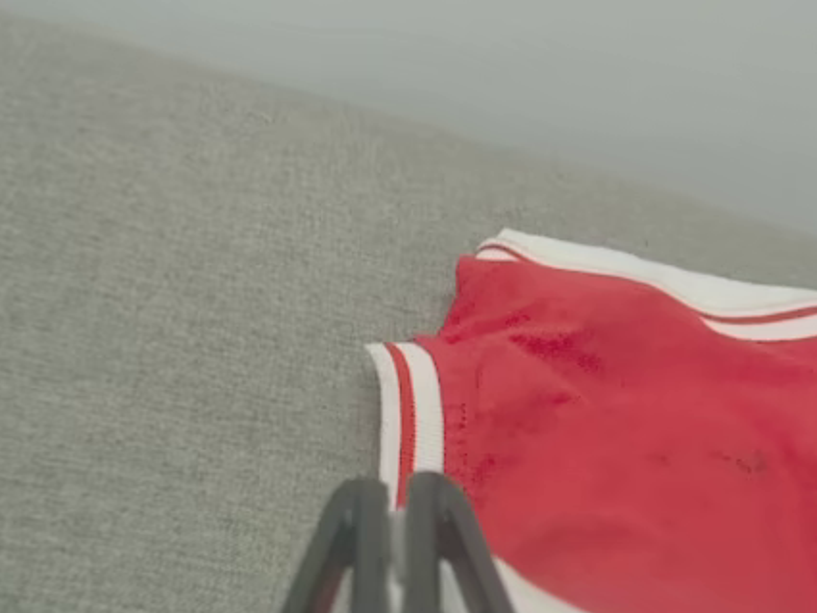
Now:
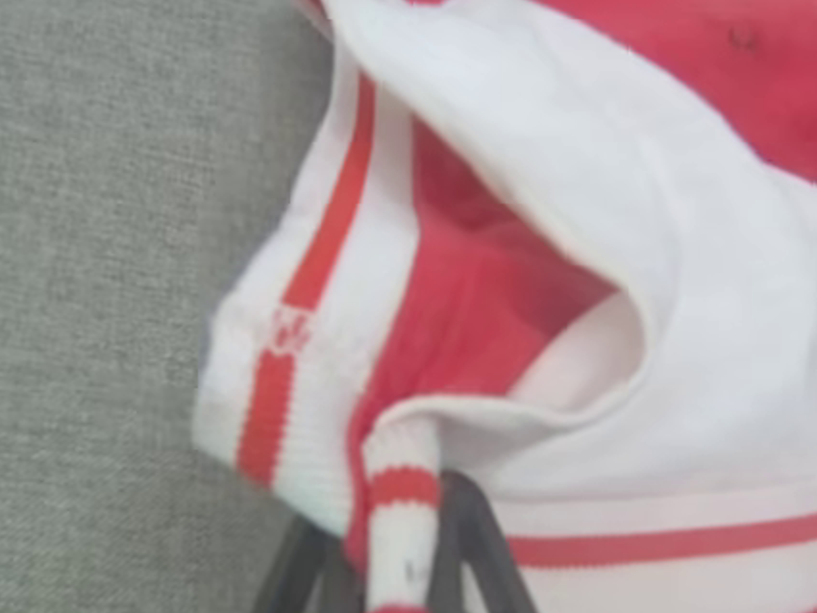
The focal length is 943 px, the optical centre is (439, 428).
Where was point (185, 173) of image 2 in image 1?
[211, 579]
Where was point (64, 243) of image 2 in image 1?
out of view
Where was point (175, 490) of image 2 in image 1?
out of view
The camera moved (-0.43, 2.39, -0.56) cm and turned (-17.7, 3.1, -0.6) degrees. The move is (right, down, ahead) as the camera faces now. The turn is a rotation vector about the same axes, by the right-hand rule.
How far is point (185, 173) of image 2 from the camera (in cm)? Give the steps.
In image 1: (211, 579)
Lens distortion: small
With the camera's turn undone = (211, 579) rotated by (17.7, -3.1, 0.6) degrees = (156, 283)
Disparity in y = 283 - 173 = 110 px
Pixels from centre = 283 - 428 = -145 px
Depth = (focal length * move down - pixels from centre * move ahead) / disparity = (943 * 2.39 - (-145) * (-0.56)) / 110 = (2253.77 - 81.2) / 110 = 2172.57 / 110 = 19.8 cm
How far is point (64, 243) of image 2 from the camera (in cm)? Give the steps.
In image 1: out of view, so can't triangulate
Depth ~ 18.1 cm
